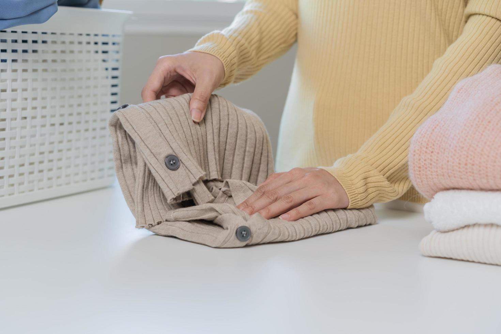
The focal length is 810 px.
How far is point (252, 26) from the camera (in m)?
1.383
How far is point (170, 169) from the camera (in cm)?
107.6
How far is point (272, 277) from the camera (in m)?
0.941
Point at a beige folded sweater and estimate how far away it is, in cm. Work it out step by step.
Location: (205, 174)
Edge pixels: (111, 132), (374, 222)
Apparent size = sqrt((374 - 111)**2 + (222 - 132)**2) = 278 px
Actual size ~ 38.0 cm
Depth = focal length * actual size / apparent size = 810 * 38.0 / 278 = 110.7 cm
